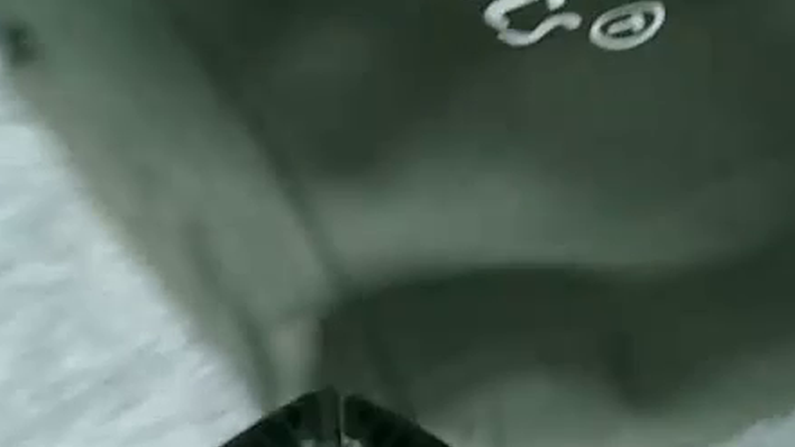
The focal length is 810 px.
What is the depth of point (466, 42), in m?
0.140
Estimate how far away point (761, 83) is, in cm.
14.3
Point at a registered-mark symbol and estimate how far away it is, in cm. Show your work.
Position in the image: (626, 26)
Edges: (592, 39), (666, 14)
Size in the image = √((666 − 592)² + (39 − 14)²) = 78 px
True size ≈ 1.3 cm
Depth = focal length × true size ÷ size in the image = 810 × 1.3 ÷ 78 = 13.5 cm
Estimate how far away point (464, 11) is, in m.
0.139
